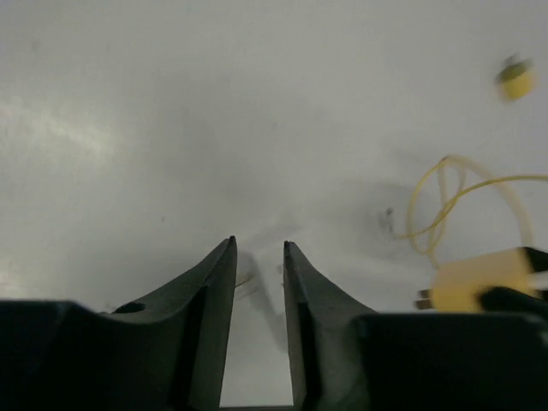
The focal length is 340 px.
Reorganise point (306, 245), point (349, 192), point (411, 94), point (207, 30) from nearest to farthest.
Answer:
point (207, 30)
point (306, 245)
point (349, 192)
point (411, 94)

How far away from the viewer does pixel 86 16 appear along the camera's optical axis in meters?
0.276

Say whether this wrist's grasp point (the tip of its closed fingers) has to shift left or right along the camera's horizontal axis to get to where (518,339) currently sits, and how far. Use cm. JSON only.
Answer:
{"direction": "right", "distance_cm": 3.0}

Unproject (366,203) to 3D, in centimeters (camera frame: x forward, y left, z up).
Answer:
(40.8, -11.4, 0.5)

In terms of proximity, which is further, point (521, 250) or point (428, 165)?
point (428, 165)

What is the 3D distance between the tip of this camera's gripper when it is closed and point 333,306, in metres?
0.075

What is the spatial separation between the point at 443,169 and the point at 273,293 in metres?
0.305

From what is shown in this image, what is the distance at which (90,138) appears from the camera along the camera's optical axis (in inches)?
10.89

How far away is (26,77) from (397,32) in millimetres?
418

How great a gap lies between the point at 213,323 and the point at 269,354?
11.14 inches

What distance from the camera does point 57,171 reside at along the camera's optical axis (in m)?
0.266

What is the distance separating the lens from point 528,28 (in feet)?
1.885

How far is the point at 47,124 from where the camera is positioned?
10.36 inches

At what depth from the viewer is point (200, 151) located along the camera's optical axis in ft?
1.044

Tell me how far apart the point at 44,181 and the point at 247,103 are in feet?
0.632

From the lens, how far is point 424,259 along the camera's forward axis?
454 millimetres

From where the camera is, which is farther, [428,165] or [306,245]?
[428,165]

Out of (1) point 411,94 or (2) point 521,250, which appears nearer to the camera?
(2) point 521,250

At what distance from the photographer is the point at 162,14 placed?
0.993ft

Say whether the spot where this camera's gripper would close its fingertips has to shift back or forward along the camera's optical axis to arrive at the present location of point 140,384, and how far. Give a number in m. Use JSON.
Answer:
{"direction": "back", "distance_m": 0.097}

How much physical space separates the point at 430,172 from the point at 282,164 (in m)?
0.231

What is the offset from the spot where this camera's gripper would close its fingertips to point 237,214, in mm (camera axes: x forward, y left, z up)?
(185, 29, 11)

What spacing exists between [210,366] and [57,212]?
0.238 meters

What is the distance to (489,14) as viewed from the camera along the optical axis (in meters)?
0.524

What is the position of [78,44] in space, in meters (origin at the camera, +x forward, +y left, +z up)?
(0.273, 0.160, 0.134)

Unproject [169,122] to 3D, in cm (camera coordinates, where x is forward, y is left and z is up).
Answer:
(30.6, 9.4, 7.8)

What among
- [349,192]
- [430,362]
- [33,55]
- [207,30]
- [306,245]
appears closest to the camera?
[430,362]
